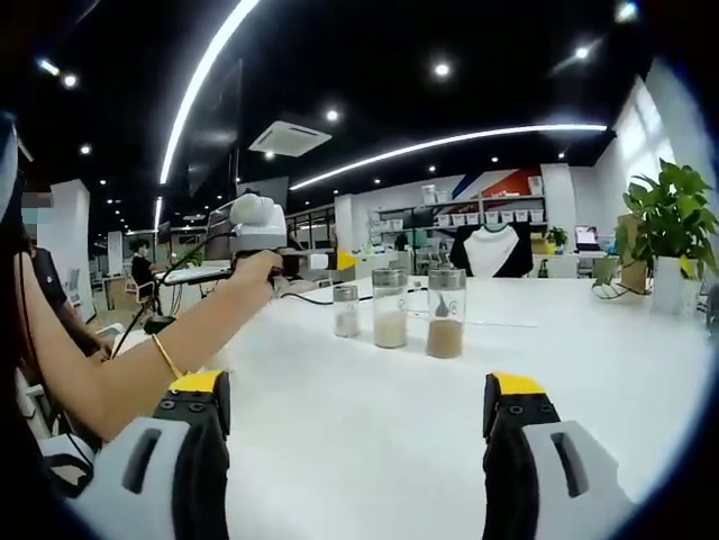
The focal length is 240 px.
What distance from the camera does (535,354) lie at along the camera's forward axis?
251mm

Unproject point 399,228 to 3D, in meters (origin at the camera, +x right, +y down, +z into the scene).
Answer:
(1.012, -0.970, 5.477)

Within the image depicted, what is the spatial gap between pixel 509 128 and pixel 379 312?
384.9cm

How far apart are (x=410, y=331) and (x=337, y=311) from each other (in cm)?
14.0

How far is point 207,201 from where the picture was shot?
4.706m

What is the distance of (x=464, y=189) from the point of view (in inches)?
189.77

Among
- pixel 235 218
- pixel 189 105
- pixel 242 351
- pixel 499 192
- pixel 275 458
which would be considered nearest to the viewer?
pixel 275 458

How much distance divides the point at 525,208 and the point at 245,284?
16.600 feet

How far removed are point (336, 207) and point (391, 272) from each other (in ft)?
17.940

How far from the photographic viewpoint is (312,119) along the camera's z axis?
2843 mm

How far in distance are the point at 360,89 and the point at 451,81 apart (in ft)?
3.720

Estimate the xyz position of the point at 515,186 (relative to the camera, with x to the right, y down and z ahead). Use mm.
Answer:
(3336, -1764, 3955)

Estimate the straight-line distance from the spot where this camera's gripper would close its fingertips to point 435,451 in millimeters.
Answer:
102

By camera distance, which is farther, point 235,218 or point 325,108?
point 325,108

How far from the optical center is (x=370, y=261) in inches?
145.20

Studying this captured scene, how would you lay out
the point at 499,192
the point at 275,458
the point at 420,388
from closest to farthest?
1. the point at 275,458
2. the point at 420,388
3. the point at 499,192

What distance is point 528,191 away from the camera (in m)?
3.741

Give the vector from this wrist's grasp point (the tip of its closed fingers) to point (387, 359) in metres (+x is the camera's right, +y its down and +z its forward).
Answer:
(0.032, 0.071, 0.191)

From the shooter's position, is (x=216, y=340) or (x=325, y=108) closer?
(x=216, y=340)

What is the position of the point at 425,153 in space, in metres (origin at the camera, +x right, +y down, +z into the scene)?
(1.464, -2.477, 4.473)

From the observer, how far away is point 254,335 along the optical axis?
43.1 centimetres

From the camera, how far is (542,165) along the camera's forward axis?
338.2 centimetres

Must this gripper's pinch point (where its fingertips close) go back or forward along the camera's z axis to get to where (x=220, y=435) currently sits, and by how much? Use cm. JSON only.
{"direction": "back", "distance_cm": 6.4}

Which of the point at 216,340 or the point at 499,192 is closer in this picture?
the point at 216,340

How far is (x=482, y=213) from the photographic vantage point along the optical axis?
4.304 meters

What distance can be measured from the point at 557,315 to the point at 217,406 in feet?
1.882

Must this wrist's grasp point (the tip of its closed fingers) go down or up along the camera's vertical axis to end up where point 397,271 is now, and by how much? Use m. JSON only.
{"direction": "up", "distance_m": 0.053}
